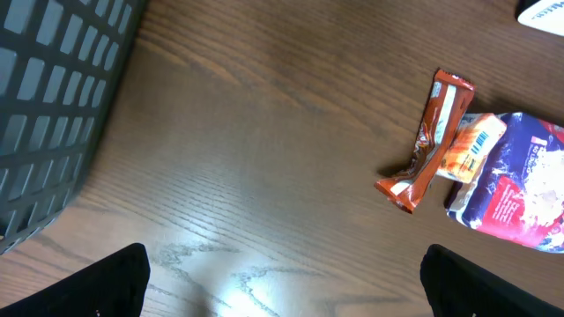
Identify the one closer to the camera: the point at (131, 23) or the point at (338, 275).
A. the point at (131, 23) B. the point at (338, 275)
A
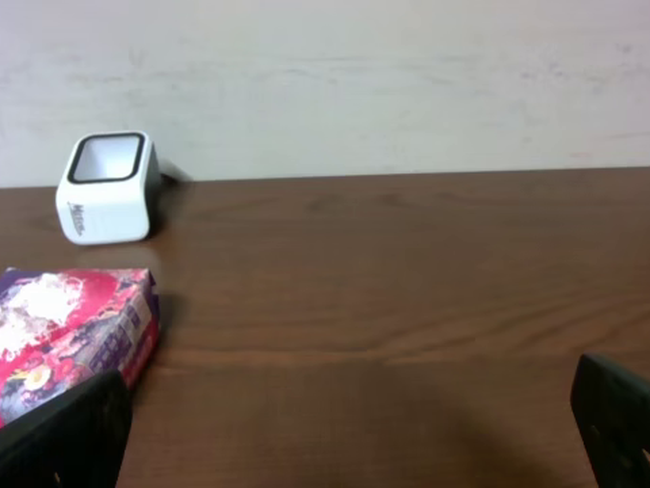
Identify the one closer to the camera: the point at (225, 267) or the point at (538, 138).
A. the point at (538, 138) B. the point at (225, 267)
B
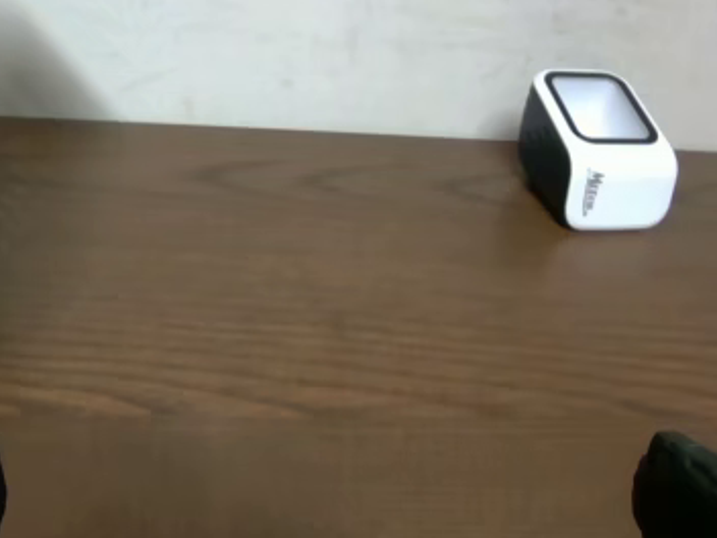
Identify the one closer to the camera: the point at (11, 398) or the point at (689, 408).
A. the point at (11, 398) B. the point at (689, 408)
A
